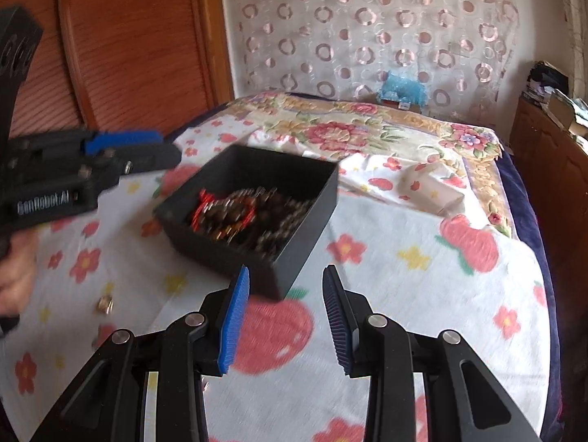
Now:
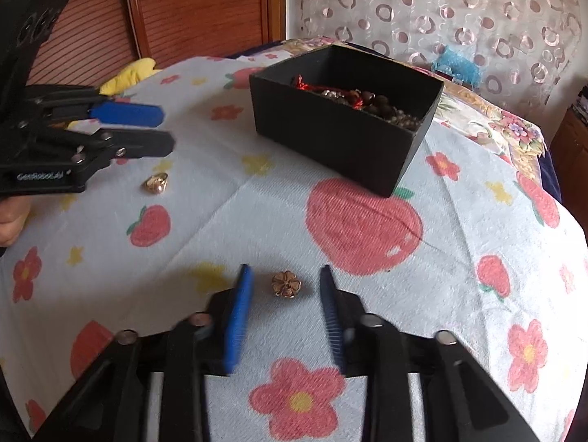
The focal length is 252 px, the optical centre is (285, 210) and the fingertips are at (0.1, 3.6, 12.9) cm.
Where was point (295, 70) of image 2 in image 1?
[201, 183]
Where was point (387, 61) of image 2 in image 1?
[285, 154]
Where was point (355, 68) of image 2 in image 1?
[258, 166]
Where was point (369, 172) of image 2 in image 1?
[256, 285]
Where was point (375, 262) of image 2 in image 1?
[266, 362]
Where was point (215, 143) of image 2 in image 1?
[144, 263]
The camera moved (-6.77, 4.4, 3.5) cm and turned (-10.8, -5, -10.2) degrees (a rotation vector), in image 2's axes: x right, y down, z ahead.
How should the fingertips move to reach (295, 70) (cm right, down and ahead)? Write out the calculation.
Match in image 1: (201, 183)
Lens distortion: too large to triangulate
Estimated depth ≈ 20.5 cm
Right of the camera ≈ 0.9 cm
Down from the camera ≈ -12.9 cm
From the fingertips = (right, down, depth) - fingertips = (0.9, -12.9, 20.5) - (0.1, 3.6, 12.9) = (0.8, -16.5, 7.6) cm
Would the fingertips close on that exact spot? no
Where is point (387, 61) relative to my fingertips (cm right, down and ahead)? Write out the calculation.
Match in image 1: (285, 154)
Lens distortion: too large to triangulate
Estimated depth ≈ 20.1 cm
Right of the camera ≈ 9.9 cm
Down from the camera ≈ -14.6 cm
From the fingertips = (right, down, depth) - fingertips = (9.9, -14.6, 20.1) - (0.1, 3.6, 12.9) = (9.8, -18.2, 7.2) cm
Would the fingertips close on that exact spot? no
